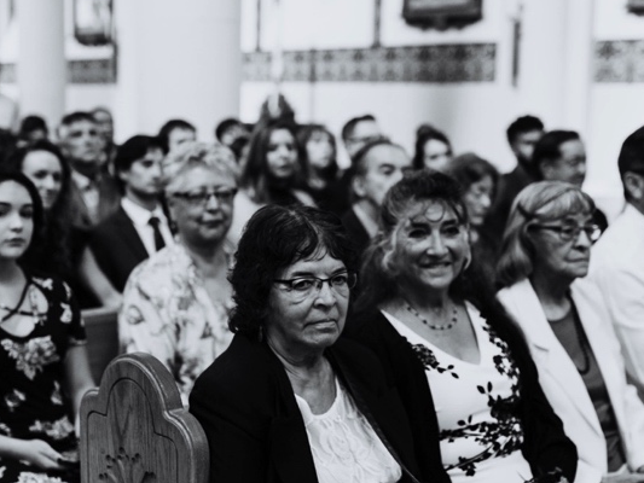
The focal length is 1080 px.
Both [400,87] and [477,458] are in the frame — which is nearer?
[477,458]

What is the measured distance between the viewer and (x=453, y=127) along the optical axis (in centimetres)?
1147

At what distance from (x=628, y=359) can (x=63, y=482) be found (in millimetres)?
1921

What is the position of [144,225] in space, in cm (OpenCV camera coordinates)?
(-82, -8, 500)

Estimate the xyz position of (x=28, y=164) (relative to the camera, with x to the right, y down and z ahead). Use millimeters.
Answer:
(-1297, -338, 4764)

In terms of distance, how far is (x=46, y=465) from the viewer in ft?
9.98

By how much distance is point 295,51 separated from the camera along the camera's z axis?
1341 cm

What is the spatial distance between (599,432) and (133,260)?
2.29 meters

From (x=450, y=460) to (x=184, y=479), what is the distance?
0.99m

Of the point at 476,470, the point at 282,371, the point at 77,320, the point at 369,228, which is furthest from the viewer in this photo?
the point at 369,228

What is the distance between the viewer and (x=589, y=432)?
3.19 metres

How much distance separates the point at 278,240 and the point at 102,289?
2.42 m

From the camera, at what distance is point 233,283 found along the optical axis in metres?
2.41

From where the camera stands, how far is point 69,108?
15.9 m

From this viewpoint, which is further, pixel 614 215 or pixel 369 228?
pixel 614 215

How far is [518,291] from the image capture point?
11.0 ft

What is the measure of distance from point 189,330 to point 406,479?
1.18m

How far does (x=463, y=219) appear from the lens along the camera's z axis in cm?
312

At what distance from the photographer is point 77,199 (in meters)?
5.01

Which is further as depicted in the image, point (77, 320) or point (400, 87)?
point (400, 87)

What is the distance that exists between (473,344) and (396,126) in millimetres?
9255

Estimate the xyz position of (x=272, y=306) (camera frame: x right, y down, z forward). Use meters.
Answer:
(-0.11, 0.14, 2.34)

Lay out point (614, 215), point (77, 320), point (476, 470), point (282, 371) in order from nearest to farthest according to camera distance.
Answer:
point (282, 371)
point (476, 470)
point (77, 320)
point (614, 215)
